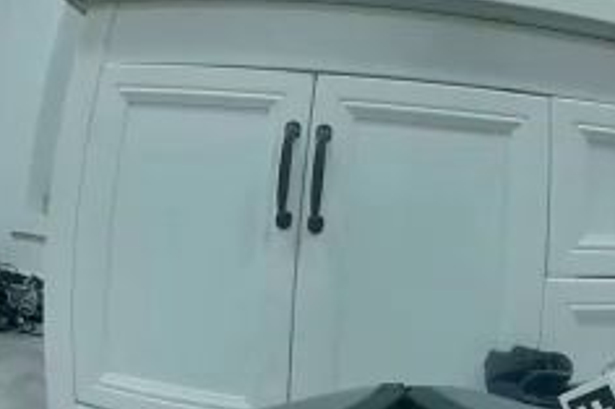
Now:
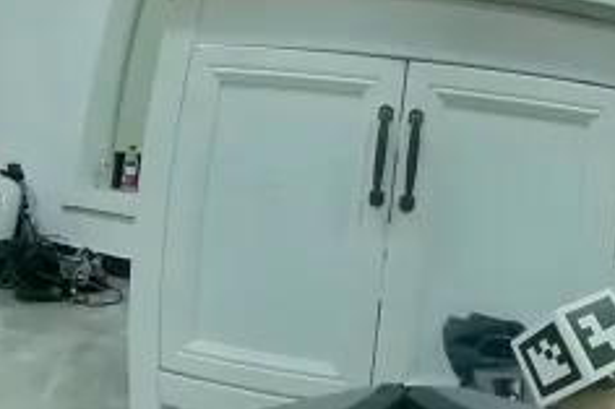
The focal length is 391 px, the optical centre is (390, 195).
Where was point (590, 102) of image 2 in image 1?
[512, 110]
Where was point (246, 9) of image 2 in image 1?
[154, 26]
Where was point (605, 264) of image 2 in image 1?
[535, 282]
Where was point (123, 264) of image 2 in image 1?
hidden
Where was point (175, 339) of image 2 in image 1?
[89, 372]
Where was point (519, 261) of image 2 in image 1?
[440, 282]
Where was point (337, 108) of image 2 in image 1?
[243, 125]
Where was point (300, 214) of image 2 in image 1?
[206, 239]
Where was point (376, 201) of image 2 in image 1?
[283, 223]
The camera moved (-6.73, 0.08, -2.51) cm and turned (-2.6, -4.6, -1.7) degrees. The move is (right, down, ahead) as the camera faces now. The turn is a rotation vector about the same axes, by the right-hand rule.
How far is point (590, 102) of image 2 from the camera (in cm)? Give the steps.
Match in image 1: (512, 110)
Lens distortion: too large to triangulate
Estimated depth ≈ 45.3 cm
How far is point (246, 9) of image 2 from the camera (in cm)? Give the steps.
Match in image 1: (154, 26)
Lens distortion: too large to triangulate
Estimated depth ≈ 46.7 cm
